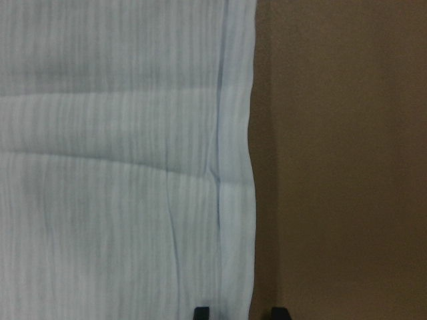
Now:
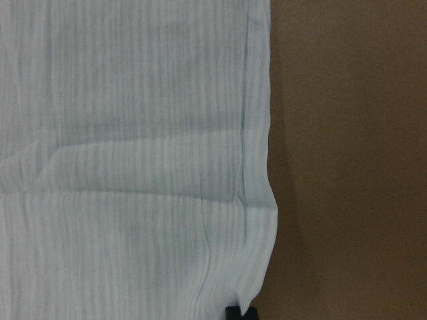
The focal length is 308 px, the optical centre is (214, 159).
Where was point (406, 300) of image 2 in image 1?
[396, 294]
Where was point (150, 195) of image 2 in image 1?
[103, 162]
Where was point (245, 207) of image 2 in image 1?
[218, 183]
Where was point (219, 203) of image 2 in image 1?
[188, 176]
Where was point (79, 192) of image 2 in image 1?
[15, 154]
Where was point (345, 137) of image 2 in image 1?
[340, 104]
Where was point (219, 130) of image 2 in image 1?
[191, 87]
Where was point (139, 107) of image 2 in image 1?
[93, 52]
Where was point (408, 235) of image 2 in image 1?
[403, 221]
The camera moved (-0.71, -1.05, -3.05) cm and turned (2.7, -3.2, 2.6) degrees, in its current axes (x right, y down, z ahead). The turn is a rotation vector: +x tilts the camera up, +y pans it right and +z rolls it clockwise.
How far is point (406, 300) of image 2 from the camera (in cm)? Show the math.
Match in image 1: (396, 294)
Lens distortion: small
Without the rotation = (396, 294) rotated by (-2.7, 3.2, -2.6) degrees = (431, 308)
Shift in x = 431 - 406 = 25 px
Pixels from centre = 431 - 214 = 217 px
Depth = (focal length · move right - pixels from centre · move ahead) / shift = (308 · (-0.71) - 217 · (-3.05)) / 25 = (-218.68 - (-661.85)) / 25 = 443.17 / 25 = 17.7 cm
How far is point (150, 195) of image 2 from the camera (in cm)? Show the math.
Match in image 1: (103, 162)
Lens distortion: small
Without the rotation = (103, 162) rotated by (-2.7, 3.2, -2.6) degrees = (122, 181)
Shift in x = 122 - 150 = -28 px
Pixels from centre = 122 - 214 = -92 px
Depth = (focal length · move right - pixels from centre · move ahead) / shift = (308 · (-0.71) - (-92) · (-3.05)) / (-28) = (-218.68 - 280.6) / (-28) = -499.28 / (-28) = 17.8 cm
